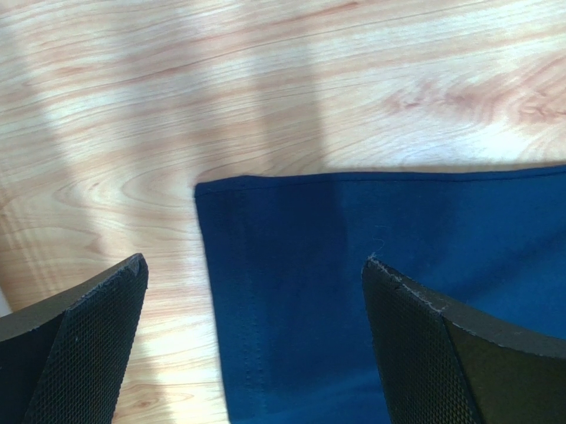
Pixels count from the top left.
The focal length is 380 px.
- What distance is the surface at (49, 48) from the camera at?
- Close to 14.5 cm.
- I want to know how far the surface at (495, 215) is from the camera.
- Roughly 16.4 cm.
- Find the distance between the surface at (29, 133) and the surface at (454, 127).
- I get 17.4 cm.
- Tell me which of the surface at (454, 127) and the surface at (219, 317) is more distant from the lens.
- The surface at (219, 317), by depth.
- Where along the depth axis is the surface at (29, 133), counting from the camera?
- Its depth is about 15.5 cm.
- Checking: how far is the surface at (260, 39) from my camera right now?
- It's roughly 14.5 cm from the lens.
